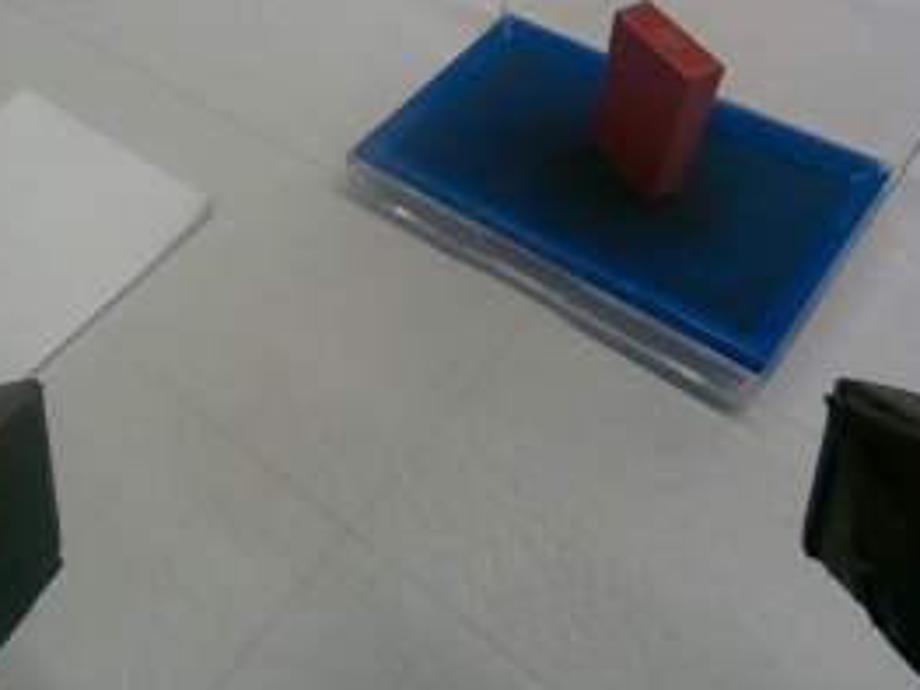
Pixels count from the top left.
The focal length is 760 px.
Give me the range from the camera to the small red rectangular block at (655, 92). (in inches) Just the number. 7.6
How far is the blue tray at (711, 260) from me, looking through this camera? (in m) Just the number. 0.205
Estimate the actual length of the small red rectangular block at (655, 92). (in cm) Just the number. 4.3
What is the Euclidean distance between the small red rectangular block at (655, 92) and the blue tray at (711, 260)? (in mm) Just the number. 47
